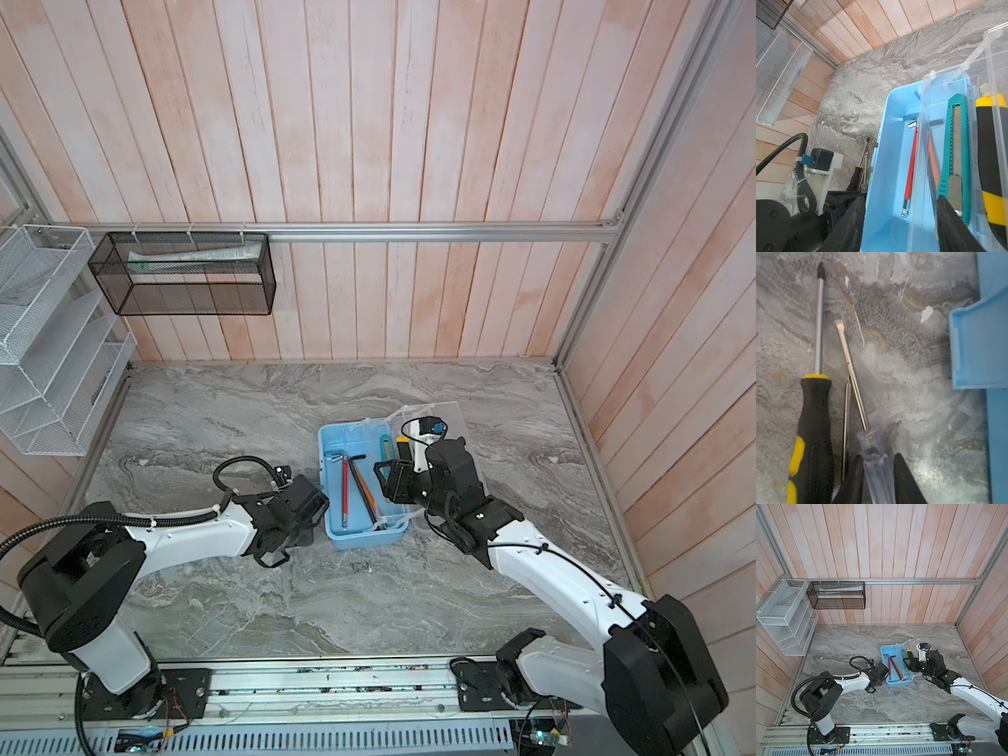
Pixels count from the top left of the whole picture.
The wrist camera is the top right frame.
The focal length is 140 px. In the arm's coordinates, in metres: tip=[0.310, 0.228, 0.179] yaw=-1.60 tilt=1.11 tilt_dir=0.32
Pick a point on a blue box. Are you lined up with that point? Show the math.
Blue box: pixel (880, 174)
Going straight down, the gripper lands at: (958, 207)
Error right in the picture ≈ -0.108 m
Error up in the picture ≈ 0.049 m
Picture right, in the arm's axes = (cos(yaw), sin(yaw)) = (cos(-1.60), sin(-1.60)) = (-0.029, -1.000)
Picture up, in the arm's axes = (-sin(yaw), cos(yaw)) = (1.000, -0.029)
Move = error right · picture right + error up · picture up = -0.108 · (-0.029, -1.000) + 0.049 · (1.000, -0.029) = (0.052, 0.107) m
New position = tip + move = (0.310, 0.228) + (0.052, 0.107) = (0.362, 0.335) m
Length of the move = √(0.052² + 0.107²) = 0.119 m
Lined up (within 0.02 m)? 0.119 ≥ 0.02, so no
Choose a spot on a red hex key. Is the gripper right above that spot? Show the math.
Red hex key: pixel (910, 163)
Going straight down, the gripper lands at: (958, 207)
Error right in the picture ≈ -0.068 m
Error up in the picture ≈ 0.070 m
Picture right, in the arm's axes = (cos(yaw), sin(yaw)) = (cos(-1.60), sin(-1.60)) = (-0.029, -1.000)
Picture up, in the arm's axes = (-sin(yaw), cos(yaw)) = (1.000, -0.029)
Move = error right · picture right + error up · picture up = -0.068 · (-0.029, -1.000) + 0.070 · (1.000, -0.029) = (0.072, 0.066) m
New position = tip + move = (0.310, 0.228) + (0.072, 0.066) = (0.382, 0.294) m
Length of the move = √(0.072² + 0.066²) = 0.098 m
Lined up (within 0.02 m)? 0.098 ≥ 0.02, so no
